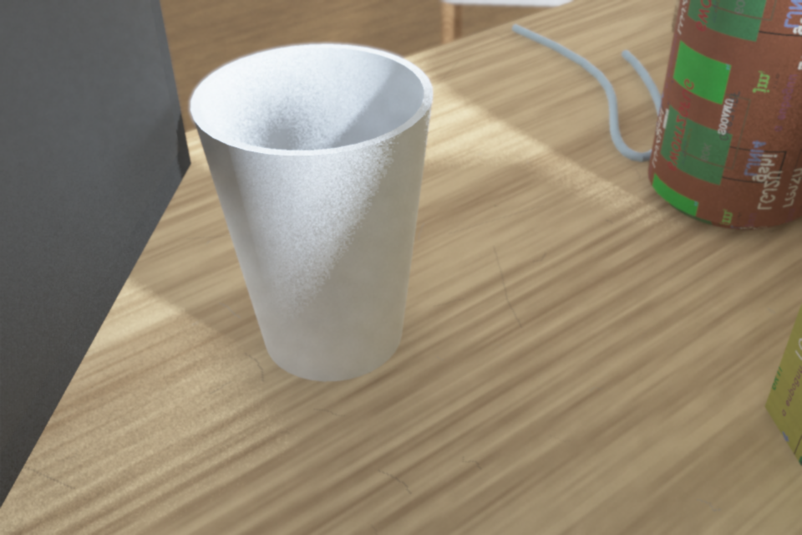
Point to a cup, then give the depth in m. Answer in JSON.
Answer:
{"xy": [320, 204], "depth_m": 0.274}

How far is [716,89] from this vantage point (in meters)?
0.373

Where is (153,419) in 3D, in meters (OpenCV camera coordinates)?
(-0.094, 0.057, 0.323)

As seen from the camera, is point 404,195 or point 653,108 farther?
point 653,108

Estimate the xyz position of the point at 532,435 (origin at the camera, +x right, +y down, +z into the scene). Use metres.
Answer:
(0.048, 0.062, 0.314)

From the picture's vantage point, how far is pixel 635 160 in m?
0.463

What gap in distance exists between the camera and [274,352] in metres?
0.339

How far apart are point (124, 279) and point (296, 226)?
0.058 m

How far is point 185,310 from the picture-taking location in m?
0.373

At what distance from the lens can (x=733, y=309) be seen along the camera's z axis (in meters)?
0.367

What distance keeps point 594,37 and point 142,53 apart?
0.410 meters

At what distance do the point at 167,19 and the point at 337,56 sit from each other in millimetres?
2826

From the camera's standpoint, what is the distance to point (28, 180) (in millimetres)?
196

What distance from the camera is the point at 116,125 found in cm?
24.1

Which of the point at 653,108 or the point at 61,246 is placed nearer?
the point at 61,246

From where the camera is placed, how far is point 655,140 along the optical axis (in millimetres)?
427

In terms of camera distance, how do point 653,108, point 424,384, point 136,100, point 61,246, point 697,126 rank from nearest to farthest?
point 61,246 < point 136,100 < point 424,384 < point 697,126 < point 653,108

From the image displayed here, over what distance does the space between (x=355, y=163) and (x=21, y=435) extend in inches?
4.84
